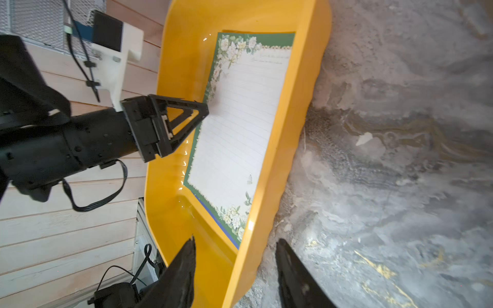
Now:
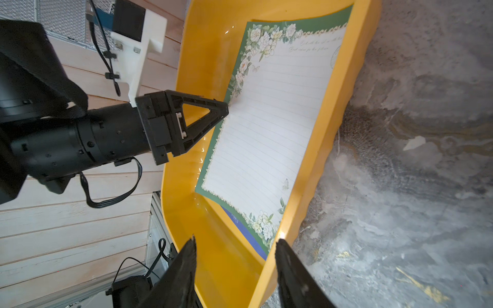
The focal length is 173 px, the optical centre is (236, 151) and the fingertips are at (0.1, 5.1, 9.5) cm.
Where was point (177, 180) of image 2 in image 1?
[161, 184]
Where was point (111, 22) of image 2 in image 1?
[90, 35]
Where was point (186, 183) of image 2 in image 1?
[170, 186]
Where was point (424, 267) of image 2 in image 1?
[375, 248]
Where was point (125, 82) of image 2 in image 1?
[105, 89]
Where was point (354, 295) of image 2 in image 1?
[322, 280]
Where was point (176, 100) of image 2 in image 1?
[160, 103]
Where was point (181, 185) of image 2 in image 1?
[165, 188]
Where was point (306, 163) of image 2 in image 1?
[267, 160]
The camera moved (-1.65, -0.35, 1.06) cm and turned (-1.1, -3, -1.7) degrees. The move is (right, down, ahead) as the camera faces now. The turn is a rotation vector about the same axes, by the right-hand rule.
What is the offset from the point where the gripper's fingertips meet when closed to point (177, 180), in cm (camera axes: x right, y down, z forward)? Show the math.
Match in image 1: (161, 184)
Lens distortion: small
With the camera's turn undone = (161, 184) rotated by (1.1, 3, 1.7) degrees = (171, 178)
Disparity in x = 171 - 177 = -6 px, too small to triangulate
Estimated depth ≈ 32.3 cm
Right of the camera ≈ -11.1 cm
Down from the camera ≈ 5.0 cm
Offset = (right, down, depth) - fingertips = (-11.1, 5.0, 32.3) - (0.1, 5.1, 9.5) = (-11.2, -0.1, 22.8) cm
If I closed now, would that point be between the fingertips? no
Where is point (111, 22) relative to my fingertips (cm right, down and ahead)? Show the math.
Match in image 1: (90, 35)
Lens distortion: small
With the camera's turn undone = (90, 35) rotated by (1.1, 3, 1.7) degrees = (106, 31)
Disparity in y = 31 - 22 = 9 px, too small to triangulate
Estimated depth ≈ 15.8 cm
Right of the camera ≈ -11.5 cm
Down from the camera ≈ -11.1 cm
Offset = (right, down, depth) - fingertips = (-11.5, -11.1, 15.8) - (0.1, 5.1, 9.5) = (-11.6, -16.2, 6.3) cm
If I closed now, would that point be between the fingertips? no
